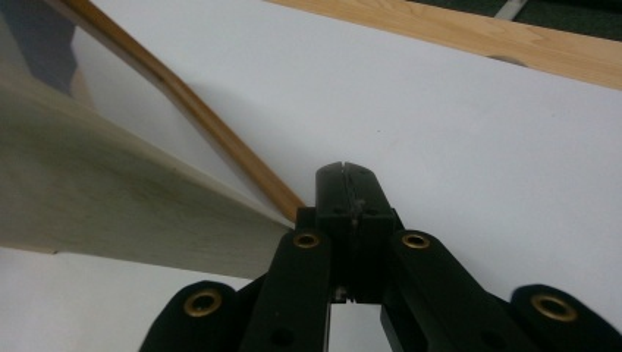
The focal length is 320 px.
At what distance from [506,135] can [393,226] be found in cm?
19.1

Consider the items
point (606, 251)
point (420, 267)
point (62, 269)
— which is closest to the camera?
point (420, 267)

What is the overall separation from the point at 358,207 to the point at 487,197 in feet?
0.499

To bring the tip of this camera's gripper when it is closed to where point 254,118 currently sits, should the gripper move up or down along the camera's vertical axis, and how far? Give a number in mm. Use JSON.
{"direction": "up", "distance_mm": 55}

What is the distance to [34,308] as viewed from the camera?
194 mm

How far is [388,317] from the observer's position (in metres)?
0.075

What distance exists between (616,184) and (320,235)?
218 mm

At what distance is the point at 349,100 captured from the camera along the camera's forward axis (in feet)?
0.876

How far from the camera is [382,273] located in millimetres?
80

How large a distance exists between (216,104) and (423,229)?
0.203m

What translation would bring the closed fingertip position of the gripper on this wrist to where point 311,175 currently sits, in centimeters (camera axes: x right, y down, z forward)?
(-0.8, -0.7, 11.4)

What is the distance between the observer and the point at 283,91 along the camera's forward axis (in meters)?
0.285

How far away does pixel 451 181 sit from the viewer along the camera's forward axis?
20.9 cm

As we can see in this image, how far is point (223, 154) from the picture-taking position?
0.808ft

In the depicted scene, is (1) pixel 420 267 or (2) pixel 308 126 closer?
(1) pixel 420 267

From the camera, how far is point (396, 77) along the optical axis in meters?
0.276

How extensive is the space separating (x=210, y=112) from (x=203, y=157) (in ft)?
0.147

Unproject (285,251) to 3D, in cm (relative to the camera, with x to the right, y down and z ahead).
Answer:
(-0.5, 1.6, 6.9)

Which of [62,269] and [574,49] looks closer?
[62,269]

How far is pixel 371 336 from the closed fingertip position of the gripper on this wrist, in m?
0.093

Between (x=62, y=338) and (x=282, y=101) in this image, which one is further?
(x=282, y=101)

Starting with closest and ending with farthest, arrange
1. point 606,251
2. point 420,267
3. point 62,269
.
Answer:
1. point 420,267
2. point 606,251
3. point 62,269

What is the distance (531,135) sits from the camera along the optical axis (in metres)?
0.222

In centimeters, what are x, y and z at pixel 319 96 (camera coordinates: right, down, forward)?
(0.7, -6.9, 27.5)

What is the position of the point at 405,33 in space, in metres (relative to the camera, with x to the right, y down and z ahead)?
(0.104, -0.155, 0.346)

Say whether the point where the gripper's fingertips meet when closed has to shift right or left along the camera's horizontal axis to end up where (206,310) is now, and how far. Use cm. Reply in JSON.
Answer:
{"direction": "left", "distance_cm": 2.7}

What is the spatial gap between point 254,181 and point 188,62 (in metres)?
0.184
